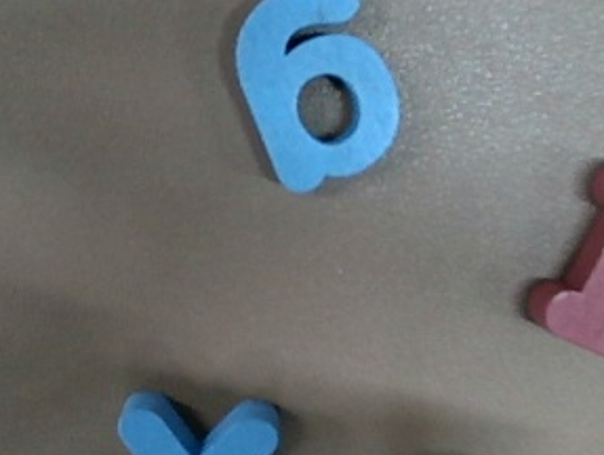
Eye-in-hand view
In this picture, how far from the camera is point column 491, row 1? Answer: Point column 491, row 1 sits 139 mm from the camera.
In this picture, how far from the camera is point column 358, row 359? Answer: Point column 358, row 359 sits 152 mm from the camera.
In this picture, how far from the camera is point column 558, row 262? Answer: Point column 558, row 262 sits 150 mm from the camera.
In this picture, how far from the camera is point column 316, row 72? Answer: Point column 316, row 72 sits 133 mm from the camera.
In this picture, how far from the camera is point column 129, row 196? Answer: Point column 129, row 196 sits 142 mm from the camera.
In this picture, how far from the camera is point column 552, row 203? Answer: Point column 552, row 203 sits 148 mm from the camera.
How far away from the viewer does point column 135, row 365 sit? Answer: The camera sees point column 135, row 365 at a depth of 149 mm.
